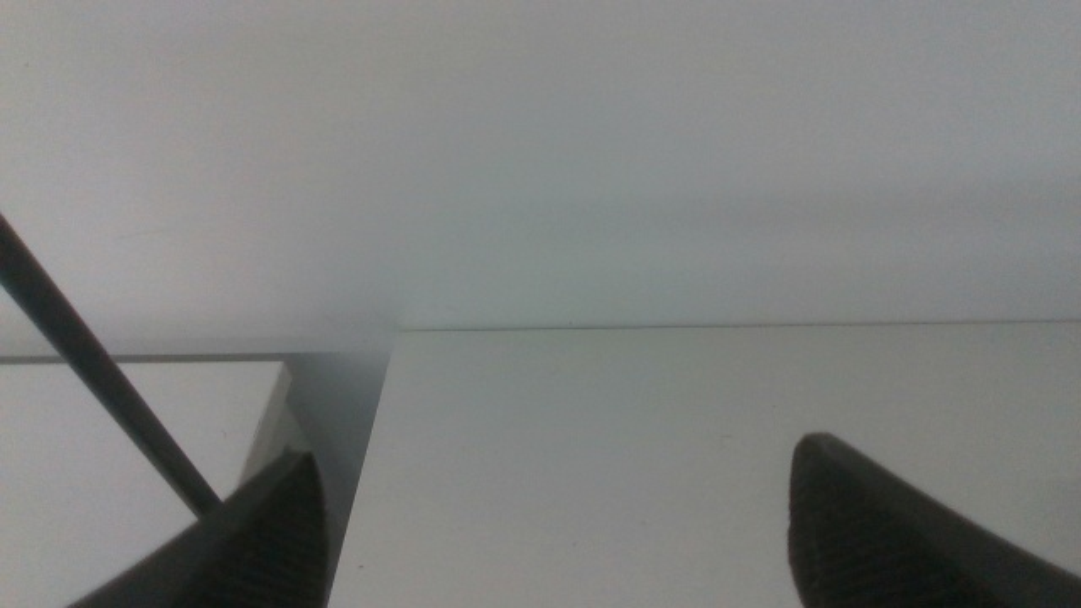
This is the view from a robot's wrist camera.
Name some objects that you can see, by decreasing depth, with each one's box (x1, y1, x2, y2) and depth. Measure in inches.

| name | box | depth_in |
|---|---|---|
| white cabinet | [0, 361, 304, 608] | 24.3 |
| white cabinet | [331, 323, 1081, 608] | 23.5 |
| black rod | [0, 214, 221, 517] | 15.6 |

